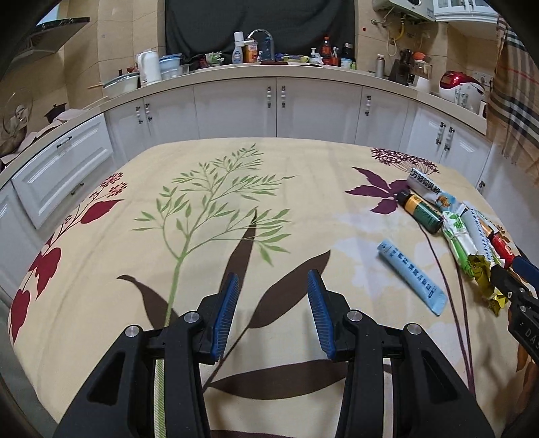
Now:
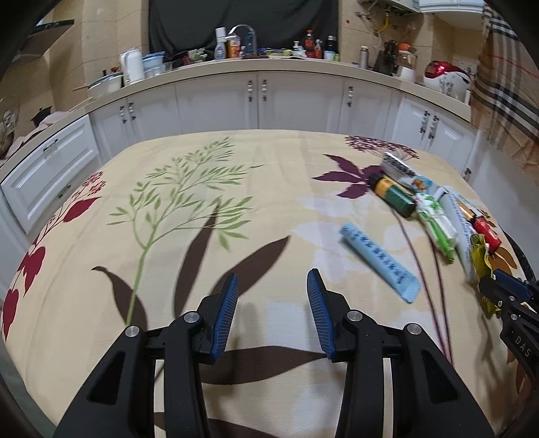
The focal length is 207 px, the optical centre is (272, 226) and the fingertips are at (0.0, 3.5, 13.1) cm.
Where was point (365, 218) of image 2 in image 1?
[397, 234]
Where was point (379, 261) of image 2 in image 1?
[414, 277]
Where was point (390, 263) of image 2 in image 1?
[422, 279]
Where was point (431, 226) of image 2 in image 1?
[454, 245]
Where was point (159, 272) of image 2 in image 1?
[197, 286]
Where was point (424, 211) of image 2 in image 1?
[449, 229]
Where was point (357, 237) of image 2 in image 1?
[394, 254]
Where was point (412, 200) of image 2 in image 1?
[438, 217]
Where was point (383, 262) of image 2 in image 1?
[417, 277]
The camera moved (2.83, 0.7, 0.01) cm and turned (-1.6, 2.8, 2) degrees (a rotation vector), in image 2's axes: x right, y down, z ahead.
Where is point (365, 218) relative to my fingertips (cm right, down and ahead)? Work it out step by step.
In image 1: (397, 234)
Lens distortion: too large to triangulate
Depth by eye ≈ 19.8 cm
Right of the camera ≈ 9.6 cm
Down from the camera ≈ -0.8 cm
Offset = (right, down, depth) - fingertips = (9.6, -0.8, 19.8) - (0.0, 3.5, 13.1) = (9.6, -4.3, 6.7) cm
Between the fingers? no
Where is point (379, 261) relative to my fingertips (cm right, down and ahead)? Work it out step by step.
In image 1: (414, 277)
Lens distortion: too large to triangulate
Depth by eye ≈ 14.9 cm
Right of the camera ≈ 8.7 cm
Down from the camera ≈ 2.8 cm
Offset = (right, down, depth) - fingertips = (8.7, 2.8, 14.9) - (0.0, 3.5, 13.1) = (8.7, -0.7, 1.8) cm
Between the fingers? no
